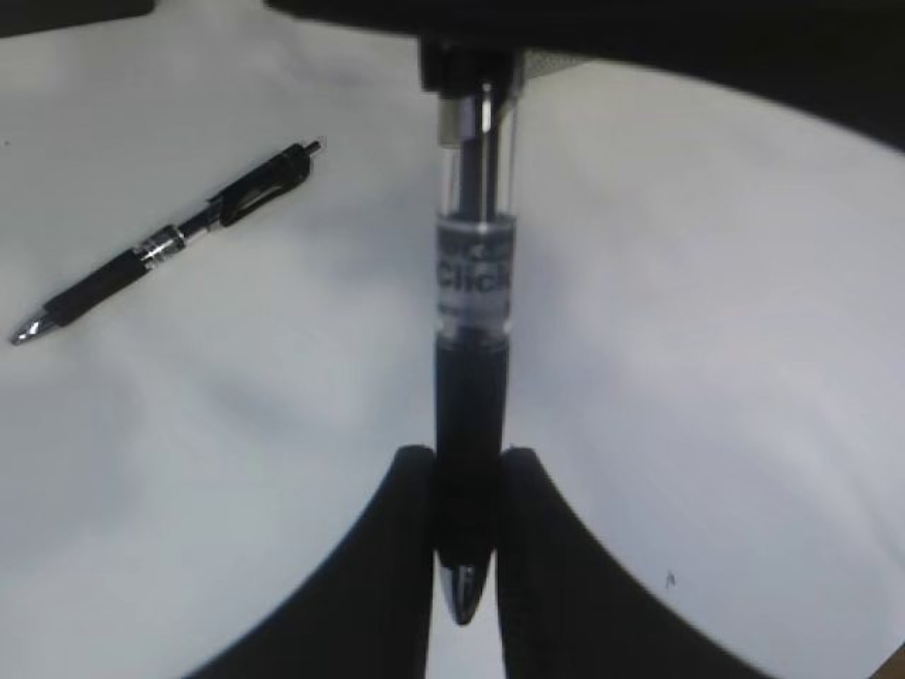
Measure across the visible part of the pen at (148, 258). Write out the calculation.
Actual size ≈ 15.0 cm
Edges: (13, 344), (322, 148)
Size in pixels = √((322 - 13)² + (344 - 148)²) = 366 px
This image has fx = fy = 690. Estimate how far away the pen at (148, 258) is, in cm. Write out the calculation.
Depth = focal length × actual size / size in pixels = 690 × 15.0 / 366 = 28.3 cm
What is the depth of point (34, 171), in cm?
28.3
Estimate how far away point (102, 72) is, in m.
0.30
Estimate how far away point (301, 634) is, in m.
0.07
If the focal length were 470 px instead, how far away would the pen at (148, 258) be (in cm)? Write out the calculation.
Depth = focal length × actual size / size in pixels = 470 × 15.0 / 366 = 19.3 cm
